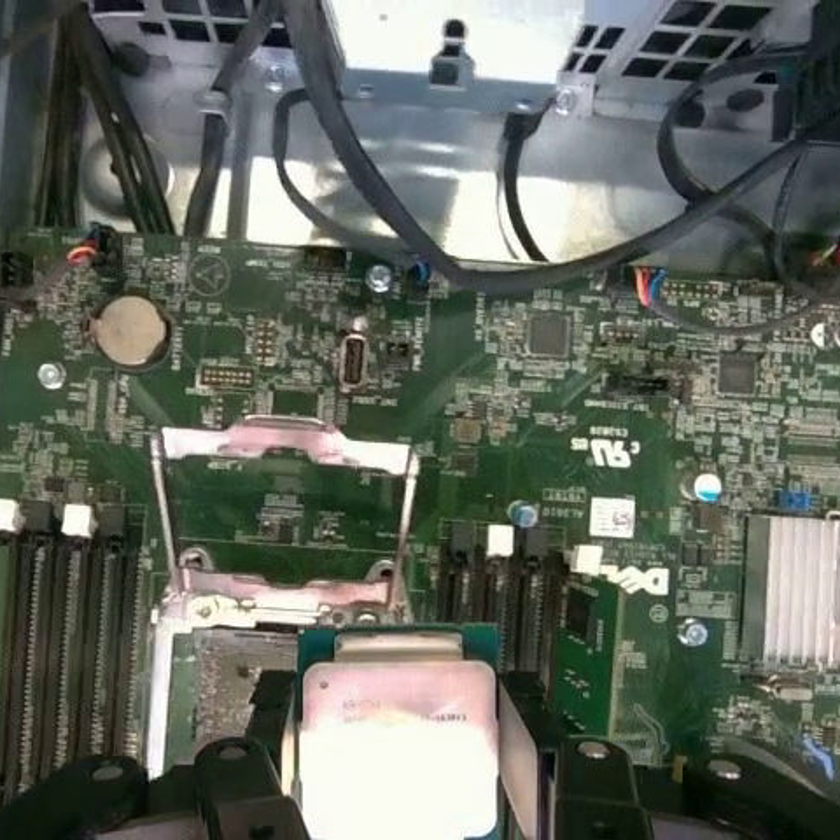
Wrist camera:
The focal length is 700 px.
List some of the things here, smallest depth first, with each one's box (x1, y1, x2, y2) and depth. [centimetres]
1. black memory slot: [436, 522, 476, 621], 19.4 cm
2. metal CPU socket bracket: [147, 415, 420, 774], 19.6 cm
3. black cable: [656, 49, 805, 256], 19.6 cm
4. black memory slot: [32, 542, 70, 780], 19.9 cm
5. black memory slot: [467, 546, 500, 623], 19.9 cm
6. black memory slot: [68, 544, 107, 760], 19.9 cm
7. black memory slot: [504, 555, 546, 672], 19.9 cm
8. black cable: [184, 0, 280, 238], 19.9 cm
9. black cable: [284, 0, 800, 294], 19.9 cm
10. black memory slot: [107, 550, 140, 754], 20.0 cm
11. black memory slot: [98, 541, 126, 754], 20.0 cm
12. black cable: [271, 89, 416, 266], 20.9 cm
13. black cable: [70, 9, 175, 234], 20.9 cm
14. black cable: [502, 112, 550, 262], 21.4 cm
15. black cable: [33, 26, 68, 228], 21.8 cm

